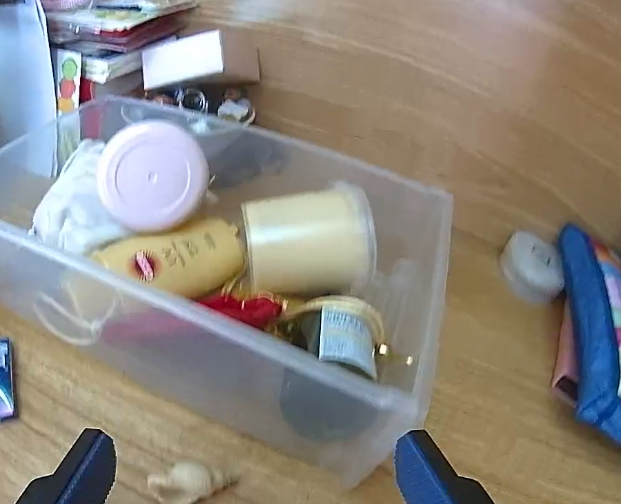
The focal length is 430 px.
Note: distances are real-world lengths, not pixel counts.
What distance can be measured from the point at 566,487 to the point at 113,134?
40.0 centimetres

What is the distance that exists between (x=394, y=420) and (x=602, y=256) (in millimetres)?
264

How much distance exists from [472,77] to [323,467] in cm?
30.1

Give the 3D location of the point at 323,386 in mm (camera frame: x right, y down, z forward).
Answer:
(5, 44, 136)

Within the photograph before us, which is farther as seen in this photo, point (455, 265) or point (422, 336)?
point (455, 265)

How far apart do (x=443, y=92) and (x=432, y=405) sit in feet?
0.792

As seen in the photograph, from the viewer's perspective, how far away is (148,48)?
0.299m

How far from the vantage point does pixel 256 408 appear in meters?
0.163

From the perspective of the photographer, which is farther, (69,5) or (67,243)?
(69,5)

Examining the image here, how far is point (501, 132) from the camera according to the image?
32.3 centimetres

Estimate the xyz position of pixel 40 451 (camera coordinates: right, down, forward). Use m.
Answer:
(-0.121, 0.087, 0.148)

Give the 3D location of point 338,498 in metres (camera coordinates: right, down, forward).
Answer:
(0.016, 0.110, 0.170)

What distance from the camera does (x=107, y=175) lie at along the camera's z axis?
0.665ft

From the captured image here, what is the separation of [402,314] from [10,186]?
10.01 inches

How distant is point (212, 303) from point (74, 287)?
0.076 metres

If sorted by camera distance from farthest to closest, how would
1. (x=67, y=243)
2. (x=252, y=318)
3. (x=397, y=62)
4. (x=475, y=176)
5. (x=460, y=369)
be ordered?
(x=475, y=176) > (x=397, y=62) > (x=460, y=369) > (x=67, y=243) > (x=252, y=318)

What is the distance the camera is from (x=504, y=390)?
0.808 ft

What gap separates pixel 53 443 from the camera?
0.153m

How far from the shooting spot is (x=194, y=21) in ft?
1.114

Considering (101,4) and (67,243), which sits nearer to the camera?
(67,243)

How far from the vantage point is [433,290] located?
17.7 cm

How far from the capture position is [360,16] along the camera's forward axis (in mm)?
306

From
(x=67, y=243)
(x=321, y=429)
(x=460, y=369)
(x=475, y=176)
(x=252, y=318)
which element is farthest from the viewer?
(x=475, y=176)
